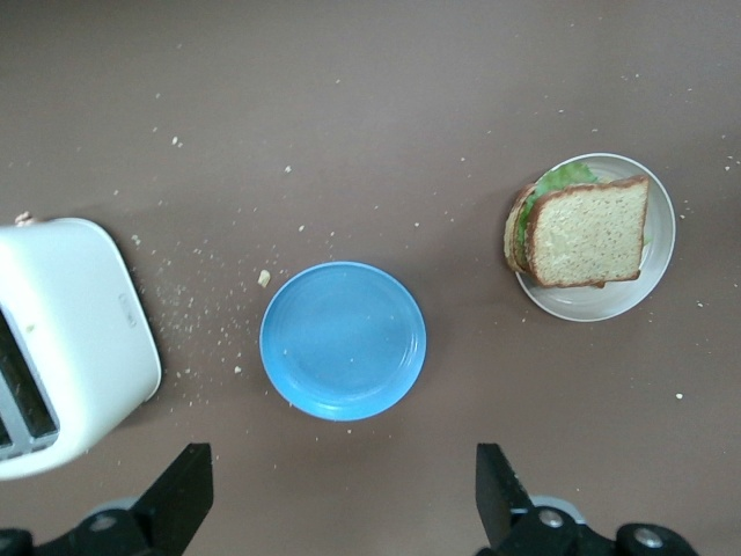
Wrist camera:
The blue plate: how wide, in mm? No need to be exact. Answer in a sentence.
Answer: The span of the blue plate from edge to edge is 197 mm.
The sandwich: how wide, in mm? No need to be exact. Answer in a sentence.
Answer: The span of the sandwich from edge to edge is 145 mm.
Can you see whether the sandwich or the blue plate is farther from the camera? Answer in a sentence.
Answer: In this photo, of the sandwich and the blue plate, the more distant one is the blue plate.
